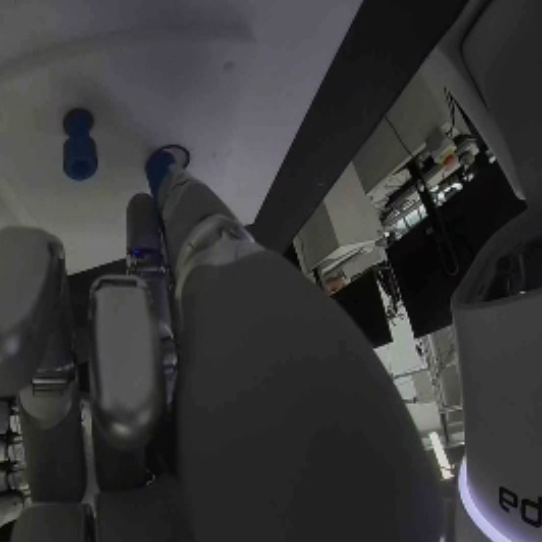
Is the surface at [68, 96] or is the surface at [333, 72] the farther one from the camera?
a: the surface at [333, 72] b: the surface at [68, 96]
a
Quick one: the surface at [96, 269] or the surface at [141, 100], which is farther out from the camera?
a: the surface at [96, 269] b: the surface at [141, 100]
a
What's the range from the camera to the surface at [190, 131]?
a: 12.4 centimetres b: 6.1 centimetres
a
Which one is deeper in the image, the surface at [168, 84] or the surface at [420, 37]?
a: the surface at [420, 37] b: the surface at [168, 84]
a
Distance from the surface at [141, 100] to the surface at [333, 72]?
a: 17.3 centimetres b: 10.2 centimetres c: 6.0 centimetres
b
